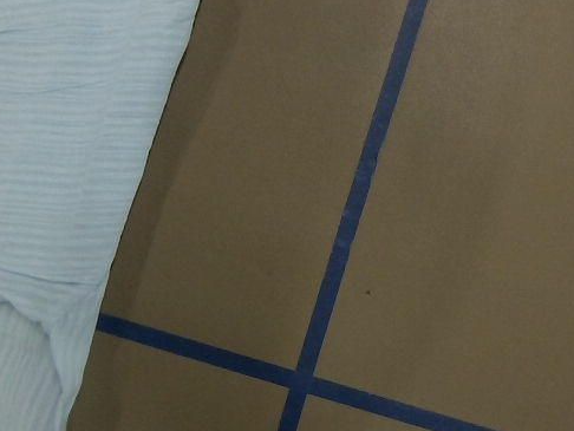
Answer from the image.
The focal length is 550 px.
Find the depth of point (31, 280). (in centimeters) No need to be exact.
The depth is 29 cm.

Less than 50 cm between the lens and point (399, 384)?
Yes.

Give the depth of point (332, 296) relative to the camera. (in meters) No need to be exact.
Depth: 0.29 m.

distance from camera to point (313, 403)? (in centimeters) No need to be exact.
Its depth is about 29 cm.

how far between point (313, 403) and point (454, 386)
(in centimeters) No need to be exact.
The distance is about 8 cm.

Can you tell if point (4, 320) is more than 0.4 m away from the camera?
No.

